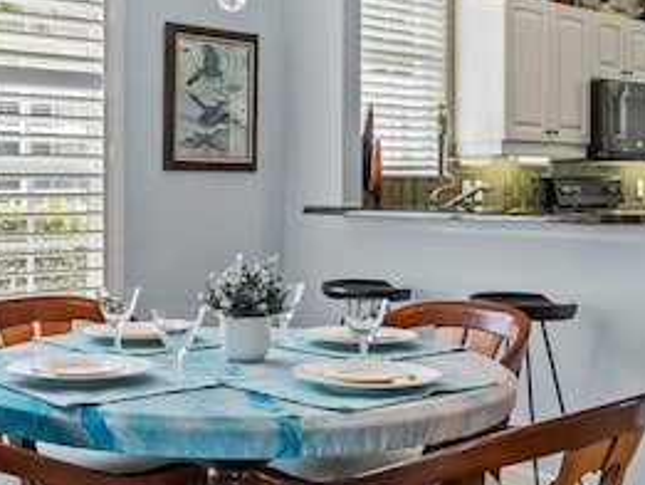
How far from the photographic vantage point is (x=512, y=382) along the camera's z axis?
2.29 m

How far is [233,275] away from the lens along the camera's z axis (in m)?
2.33

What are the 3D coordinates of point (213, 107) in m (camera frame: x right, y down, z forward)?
(-0.49, -0.61, 4.59)

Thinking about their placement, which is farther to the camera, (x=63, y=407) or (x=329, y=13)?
(x=329, y=13)

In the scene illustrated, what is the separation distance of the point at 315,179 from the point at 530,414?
5.07 ft

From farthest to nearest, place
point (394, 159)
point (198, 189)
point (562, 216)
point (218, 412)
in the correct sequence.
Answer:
1. point (394, 159)
2. point (198, 189)
3. point (562, 216)
4. point (218, 412)

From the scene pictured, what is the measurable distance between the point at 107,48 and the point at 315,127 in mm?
1093

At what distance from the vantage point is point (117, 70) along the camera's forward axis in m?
4.22

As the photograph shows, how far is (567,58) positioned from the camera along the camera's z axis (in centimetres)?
610

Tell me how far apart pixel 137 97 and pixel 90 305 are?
55.2 inches

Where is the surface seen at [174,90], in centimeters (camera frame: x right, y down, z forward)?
(-65, -67, 443)

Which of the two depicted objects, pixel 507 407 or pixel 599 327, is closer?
pixel 507 407

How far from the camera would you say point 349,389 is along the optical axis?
204 centimetres

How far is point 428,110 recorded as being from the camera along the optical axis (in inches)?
228

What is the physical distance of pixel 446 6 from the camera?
582cm

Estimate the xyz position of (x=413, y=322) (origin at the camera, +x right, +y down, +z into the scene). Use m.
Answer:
(0.26, 0.23, 3.04)

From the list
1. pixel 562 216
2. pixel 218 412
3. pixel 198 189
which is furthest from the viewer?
pixel 198 189

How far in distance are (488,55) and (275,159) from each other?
153cm

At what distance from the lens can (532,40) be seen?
5.83 m

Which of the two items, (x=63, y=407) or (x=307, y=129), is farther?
(x=307, y=129)

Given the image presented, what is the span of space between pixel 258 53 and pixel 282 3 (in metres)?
0.30

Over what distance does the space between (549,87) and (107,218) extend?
2.91m

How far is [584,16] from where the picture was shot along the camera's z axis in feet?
20.5
